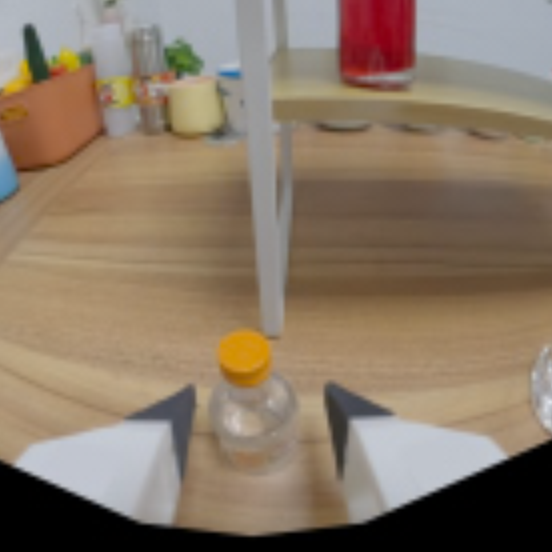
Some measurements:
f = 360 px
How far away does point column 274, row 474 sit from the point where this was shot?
approximately 6.7 inches
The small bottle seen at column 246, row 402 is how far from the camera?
approximately 5.1 inches
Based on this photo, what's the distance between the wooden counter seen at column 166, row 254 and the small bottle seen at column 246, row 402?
approximately 8.5 inches
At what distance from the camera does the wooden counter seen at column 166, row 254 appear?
approximately 12.3 inches
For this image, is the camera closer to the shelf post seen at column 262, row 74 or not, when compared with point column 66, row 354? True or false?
true
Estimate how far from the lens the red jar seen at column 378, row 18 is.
approximately 4.5 inches
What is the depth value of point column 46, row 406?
approximately 7.5 inches
